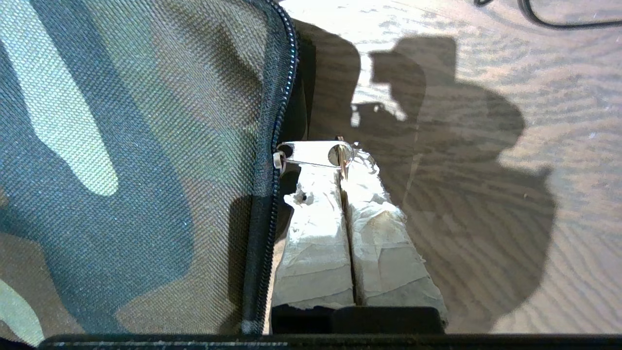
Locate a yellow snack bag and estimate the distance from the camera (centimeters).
I don't see a yellow snack bag.
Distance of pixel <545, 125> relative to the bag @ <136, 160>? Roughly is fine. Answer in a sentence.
The distance separating the bag @ <136, 160> and pixel <545, 125> is roughly 31 cm.
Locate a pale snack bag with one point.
The camera can't see the pale snack bag from here.
